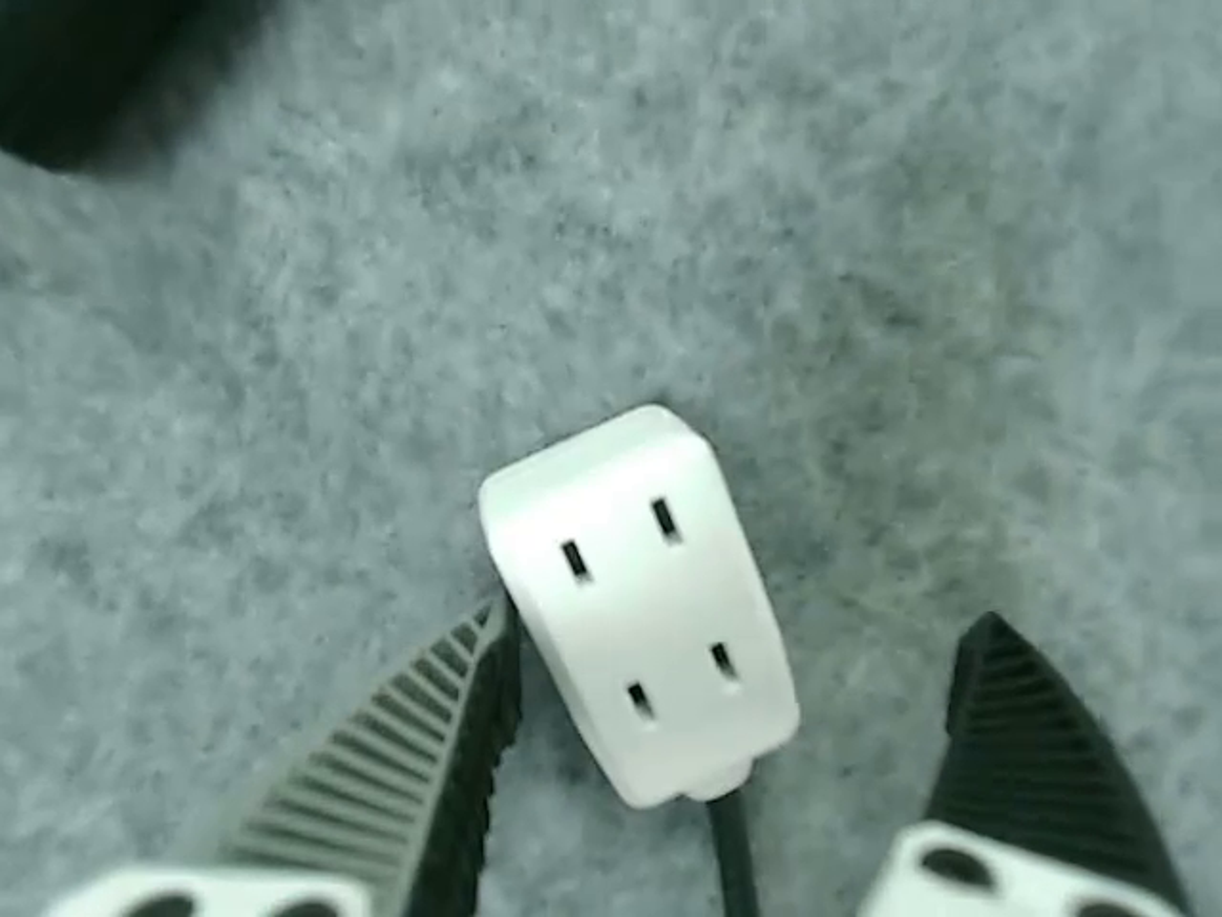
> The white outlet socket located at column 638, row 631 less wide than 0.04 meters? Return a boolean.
true
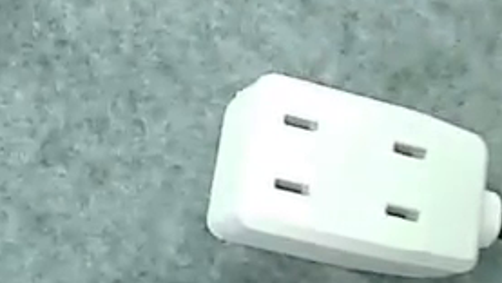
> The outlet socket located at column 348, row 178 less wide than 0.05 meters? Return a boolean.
true
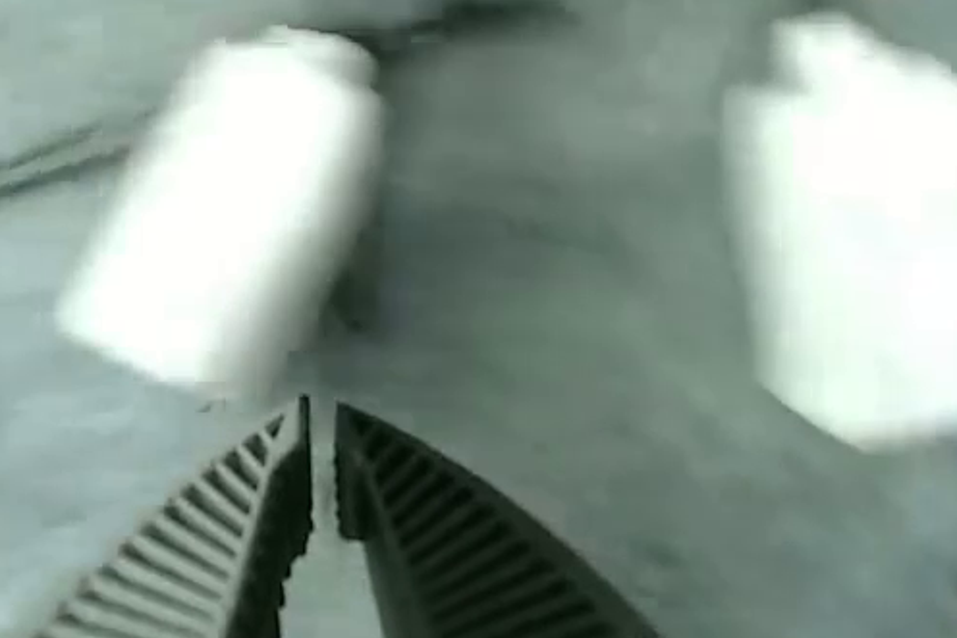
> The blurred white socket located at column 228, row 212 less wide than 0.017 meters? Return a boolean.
false
